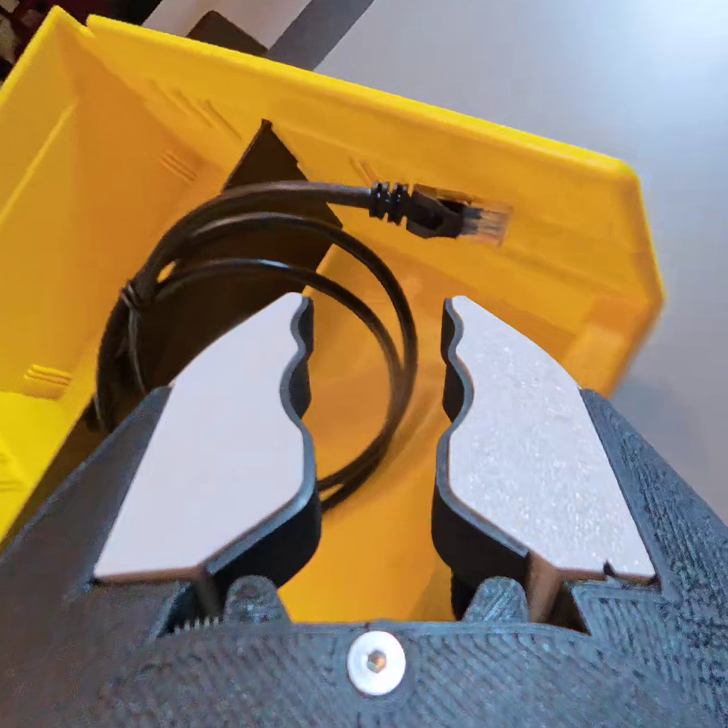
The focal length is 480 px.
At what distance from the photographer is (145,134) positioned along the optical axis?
0.908ft

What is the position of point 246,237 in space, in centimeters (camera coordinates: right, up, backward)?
(-4.9, 5.4, -20.2)

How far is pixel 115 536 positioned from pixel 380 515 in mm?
151

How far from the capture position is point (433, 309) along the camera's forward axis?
0.22 meters

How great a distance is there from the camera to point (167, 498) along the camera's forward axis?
74mm

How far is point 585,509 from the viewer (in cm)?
7.1

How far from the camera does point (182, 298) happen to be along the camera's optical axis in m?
0.19

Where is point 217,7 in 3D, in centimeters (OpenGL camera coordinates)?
(-10.8, 26.8, -34.8)

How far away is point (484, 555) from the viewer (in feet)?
0.23

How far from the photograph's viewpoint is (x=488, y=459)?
79mm

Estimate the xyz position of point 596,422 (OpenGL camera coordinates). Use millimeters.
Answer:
(42, -10, -85)

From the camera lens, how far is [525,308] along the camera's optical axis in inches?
7.64

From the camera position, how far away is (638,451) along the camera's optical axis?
8.0cm
